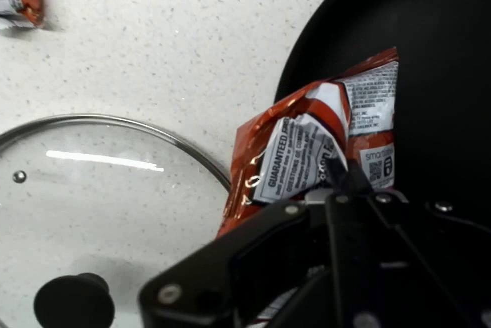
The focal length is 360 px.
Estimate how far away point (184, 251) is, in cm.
33.3
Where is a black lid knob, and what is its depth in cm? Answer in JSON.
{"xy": [72, 302], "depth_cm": 27.0}
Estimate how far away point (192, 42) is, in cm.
28.4
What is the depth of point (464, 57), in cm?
28.9
